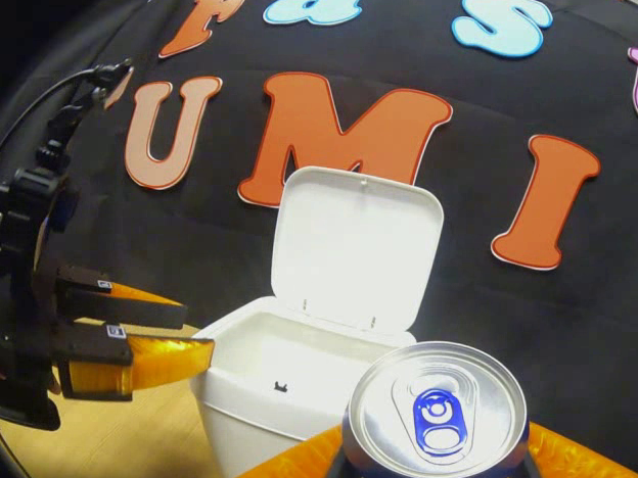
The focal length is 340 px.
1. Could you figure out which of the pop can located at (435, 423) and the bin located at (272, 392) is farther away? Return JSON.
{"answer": "bin"}
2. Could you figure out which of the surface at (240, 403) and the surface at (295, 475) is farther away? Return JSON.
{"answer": "surface at (240, 403)"}
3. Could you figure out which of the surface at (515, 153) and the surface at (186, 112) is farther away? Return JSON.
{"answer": "surface at (186, 112)"}
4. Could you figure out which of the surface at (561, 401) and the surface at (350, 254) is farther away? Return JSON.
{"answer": "surface at (561, 401)"}
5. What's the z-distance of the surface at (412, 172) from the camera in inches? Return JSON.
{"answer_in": 21.5}
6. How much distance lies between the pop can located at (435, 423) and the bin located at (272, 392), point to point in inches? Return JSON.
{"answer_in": 6.3}
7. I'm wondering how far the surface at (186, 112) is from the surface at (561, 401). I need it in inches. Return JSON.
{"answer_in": 44.9}
